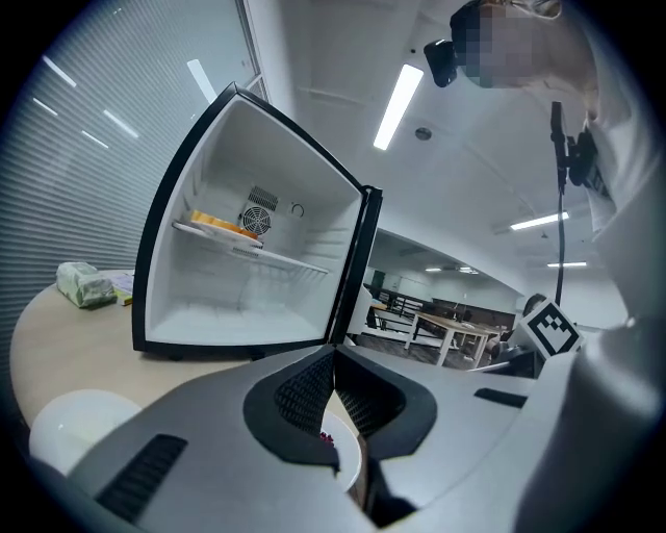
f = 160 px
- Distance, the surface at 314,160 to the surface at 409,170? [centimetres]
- My estimate is 318.1 centimetres.
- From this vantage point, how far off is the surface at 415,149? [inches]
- I'd say 87.5 inches.
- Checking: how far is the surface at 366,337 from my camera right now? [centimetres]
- It's roughly 291.1 centimetres from the lens.
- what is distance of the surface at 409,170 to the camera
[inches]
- Somewhere near 101.5 inches.
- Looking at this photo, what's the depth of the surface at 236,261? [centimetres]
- 40.7 centimetres, roughly.
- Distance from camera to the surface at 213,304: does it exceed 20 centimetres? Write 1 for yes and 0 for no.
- 1
